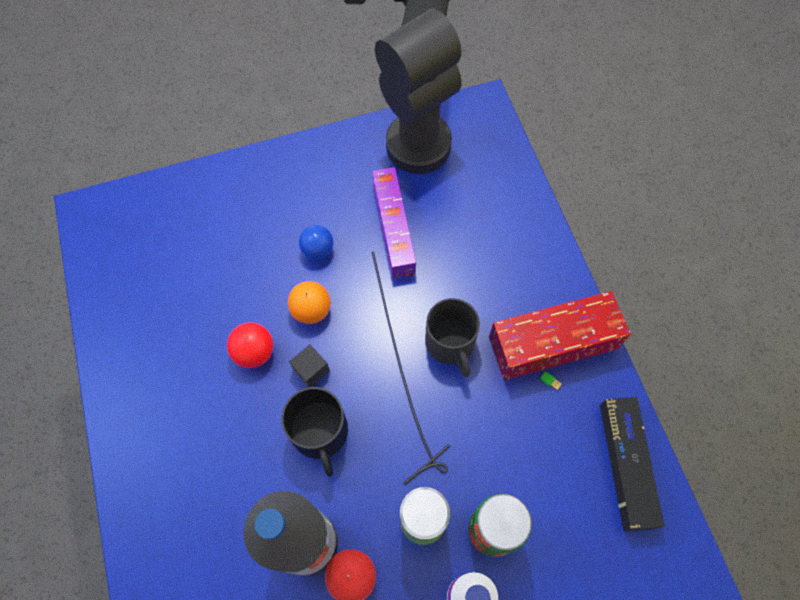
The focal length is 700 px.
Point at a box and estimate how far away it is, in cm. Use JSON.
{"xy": [631, 465], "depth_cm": 101.8}
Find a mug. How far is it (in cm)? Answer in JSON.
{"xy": [452, 331], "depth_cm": 113.8}
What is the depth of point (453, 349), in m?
1.05
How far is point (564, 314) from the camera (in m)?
1.08
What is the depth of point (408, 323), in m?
1.15
